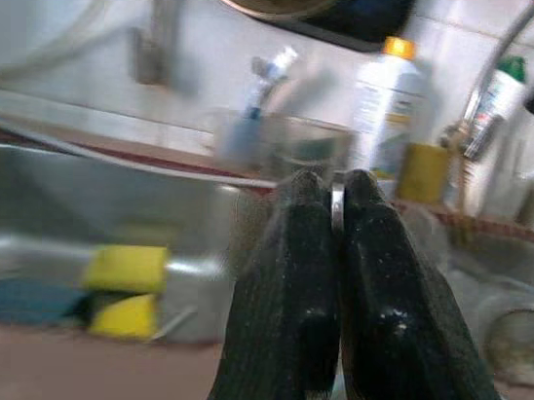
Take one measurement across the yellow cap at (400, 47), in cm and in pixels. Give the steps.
Actual size ≈ 4.0 cm
Edges: (385, 44), (414, 51)
Apparent size = √((414 − 385)² + (51 − 44)²) = 30 px
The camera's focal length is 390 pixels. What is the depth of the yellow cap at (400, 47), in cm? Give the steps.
Depth = focal length × actual size ÷ apparent size = 390 × 4.0 ÷ 30 = 52.0 cm
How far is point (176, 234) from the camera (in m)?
0.534
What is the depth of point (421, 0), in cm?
57.5
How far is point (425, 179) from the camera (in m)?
0.611
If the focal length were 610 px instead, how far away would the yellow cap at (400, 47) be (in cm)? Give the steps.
Depth = focal length × actual size ÷ apparent size = 610 × 4.0 ÷ 30 = 81.3 cm
